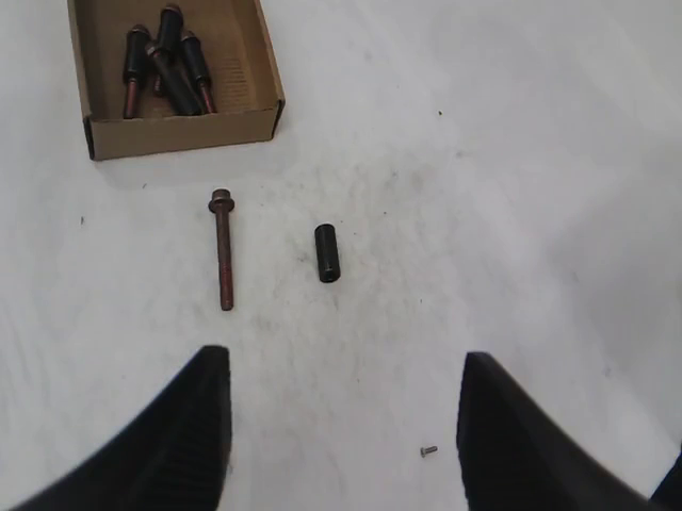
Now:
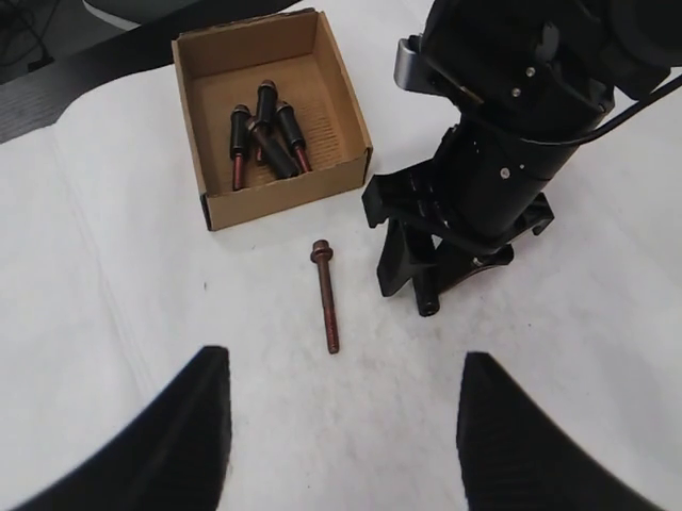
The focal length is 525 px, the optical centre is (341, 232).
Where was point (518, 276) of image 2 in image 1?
[415, 253]
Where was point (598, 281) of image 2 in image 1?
[486, 261]
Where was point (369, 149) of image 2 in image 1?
[281, 102]
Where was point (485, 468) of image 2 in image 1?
on the gripper
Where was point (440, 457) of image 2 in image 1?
[327, 421]
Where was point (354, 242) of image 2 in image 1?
[258, 196]
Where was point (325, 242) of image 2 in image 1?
[226, 192]
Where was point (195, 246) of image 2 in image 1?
[71, 177]
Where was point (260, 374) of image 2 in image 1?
[140, 328]
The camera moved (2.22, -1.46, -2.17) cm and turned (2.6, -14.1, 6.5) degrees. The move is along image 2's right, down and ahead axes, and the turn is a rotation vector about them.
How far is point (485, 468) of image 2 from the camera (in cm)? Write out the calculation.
Same point in image 1: it moves with the camera, so can't triangulate
Depth by eye ~ 10.2 cm
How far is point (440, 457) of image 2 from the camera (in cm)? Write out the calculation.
Same point in image 1: (327, 421)
Lens distortion: small
Corrected for the turn = (327, 421) rotated by (-2.6, 14.1, -6.5) degrees = (483, 447)
Parallax in x = 483 - 440 = 43 px
Pixels from centre = 483 - 341 = 142 px
Depth = (focal length * move right - pixels from centre * move ahead) / parallax = (525 * 2.22 - 142 * (-2.17)) / 43 = (1165.5 - (-308.14)) / 43 = 1473.64 / 43 = 34.3 cm
